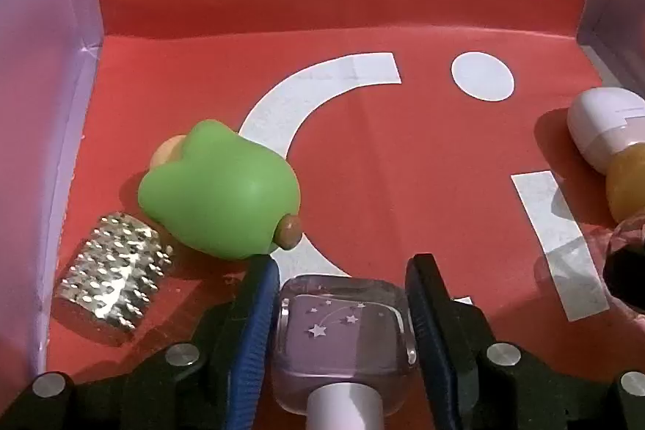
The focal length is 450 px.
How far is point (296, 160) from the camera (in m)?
0.17
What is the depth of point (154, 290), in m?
0.12
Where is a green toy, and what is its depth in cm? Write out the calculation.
Position in the image: (215, 189)
Edge pixels: (198, 250), (255, 143)
Size in the image = sqrt((255 - 198)^2 + (250 - 143)^2) = 121 px
Actual size: about 3.3 cm
Depth = focal length * actual size / size in the image = 450 * 3.3 / 121 = 12.3 cm
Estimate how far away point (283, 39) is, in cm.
20.4
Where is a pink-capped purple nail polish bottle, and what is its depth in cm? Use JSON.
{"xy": [345, 351], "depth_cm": 10.1}
